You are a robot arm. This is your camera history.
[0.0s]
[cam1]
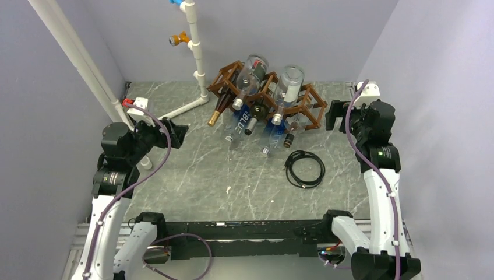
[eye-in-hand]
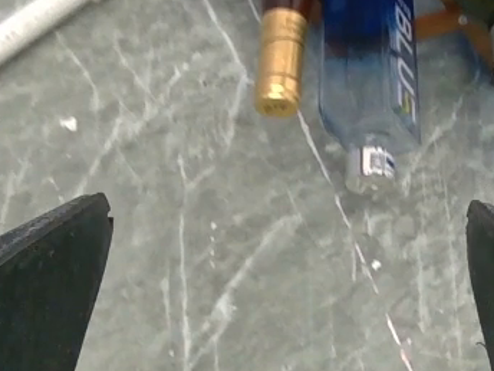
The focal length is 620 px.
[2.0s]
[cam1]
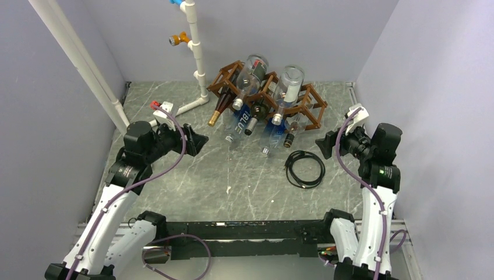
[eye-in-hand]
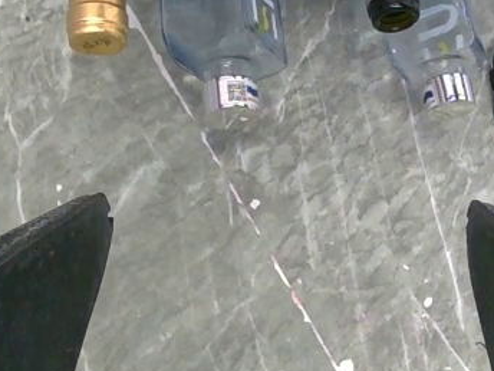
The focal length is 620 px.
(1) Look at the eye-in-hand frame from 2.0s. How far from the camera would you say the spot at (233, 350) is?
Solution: 40.1cm.
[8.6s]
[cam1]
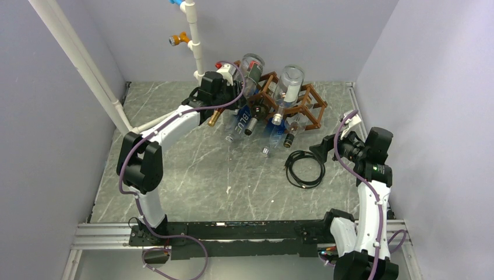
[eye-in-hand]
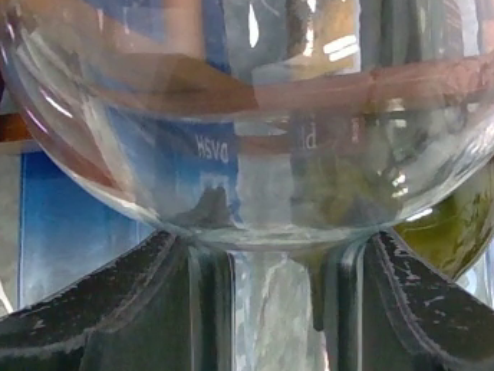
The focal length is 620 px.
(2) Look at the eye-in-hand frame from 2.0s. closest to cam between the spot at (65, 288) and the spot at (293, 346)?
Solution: The spot at (65, 288).
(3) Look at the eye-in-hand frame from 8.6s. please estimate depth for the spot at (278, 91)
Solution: 9.3cm.
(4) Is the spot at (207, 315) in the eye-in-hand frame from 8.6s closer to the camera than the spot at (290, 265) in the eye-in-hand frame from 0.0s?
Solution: Yes.
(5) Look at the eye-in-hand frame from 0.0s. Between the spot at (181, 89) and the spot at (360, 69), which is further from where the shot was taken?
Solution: The spot at (181, 89).
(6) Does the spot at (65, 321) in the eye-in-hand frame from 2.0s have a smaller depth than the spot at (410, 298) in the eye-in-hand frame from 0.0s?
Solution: Yes.
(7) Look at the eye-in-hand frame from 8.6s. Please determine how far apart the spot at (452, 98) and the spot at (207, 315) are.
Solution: 6.3cm.
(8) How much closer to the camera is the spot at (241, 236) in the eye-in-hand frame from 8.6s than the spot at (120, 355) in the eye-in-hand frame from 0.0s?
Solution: 32.1cm.
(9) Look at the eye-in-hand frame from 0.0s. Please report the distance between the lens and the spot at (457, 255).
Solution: 49.1cm.
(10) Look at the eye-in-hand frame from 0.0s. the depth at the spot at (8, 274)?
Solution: 10.6cm.
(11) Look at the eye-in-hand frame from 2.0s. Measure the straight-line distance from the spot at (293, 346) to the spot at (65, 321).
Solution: 29.7cm.
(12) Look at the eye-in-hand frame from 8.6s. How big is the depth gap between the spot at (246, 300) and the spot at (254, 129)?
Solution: 2.3cm.
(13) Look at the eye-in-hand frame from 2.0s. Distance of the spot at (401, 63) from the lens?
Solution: 41.9cm.
